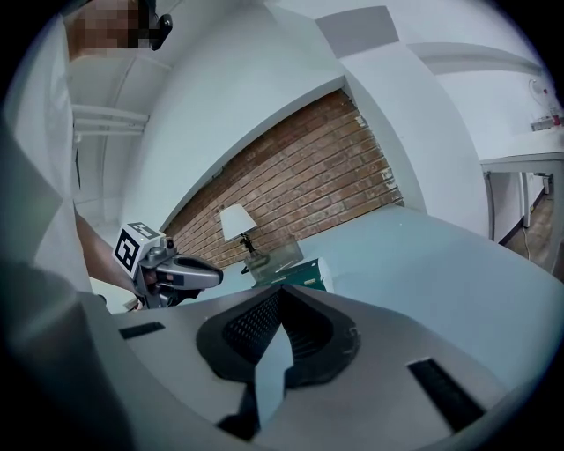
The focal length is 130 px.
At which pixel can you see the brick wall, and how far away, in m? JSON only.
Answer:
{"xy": [300, 168], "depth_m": 0.707}

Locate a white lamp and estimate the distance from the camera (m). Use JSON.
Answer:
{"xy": [235, 221], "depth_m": 0.731}

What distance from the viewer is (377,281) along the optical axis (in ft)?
0.71

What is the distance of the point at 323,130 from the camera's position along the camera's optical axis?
614 millimetres

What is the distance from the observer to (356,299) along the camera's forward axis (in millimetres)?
206

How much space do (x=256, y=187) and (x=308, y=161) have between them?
1.180ft

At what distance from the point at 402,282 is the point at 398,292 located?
0.078 feet

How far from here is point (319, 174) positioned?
68.0 centimetres

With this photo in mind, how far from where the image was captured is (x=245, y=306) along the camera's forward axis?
0.227ft

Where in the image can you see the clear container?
[275,255]

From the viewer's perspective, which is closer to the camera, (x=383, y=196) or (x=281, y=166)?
(x=383, y=196)

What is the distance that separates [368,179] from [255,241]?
0.80 metres

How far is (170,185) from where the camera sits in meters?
0.95

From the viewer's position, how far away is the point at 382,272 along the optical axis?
22.9cm

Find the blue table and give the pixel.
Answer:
(423, 265)

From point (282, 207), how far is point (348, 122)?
60.0cm

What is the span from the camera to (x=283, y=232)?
83.0 cm

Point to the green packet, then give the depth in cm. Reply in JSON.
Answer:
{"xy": [301, 274], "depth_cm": 22.2}

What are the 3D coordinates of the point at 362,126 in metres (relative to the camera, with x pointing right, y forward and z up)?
(0.409, 0.541, 0.504)

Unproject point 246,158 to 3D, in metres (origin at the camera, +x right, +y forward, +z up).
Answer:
(-0.241, 0.799, 0.425)

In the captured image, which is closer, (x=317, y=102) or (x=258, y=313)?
(x=258, y=313)

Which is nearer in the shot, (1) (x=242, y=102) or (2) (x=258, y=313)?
(2) (x=258, y=313)
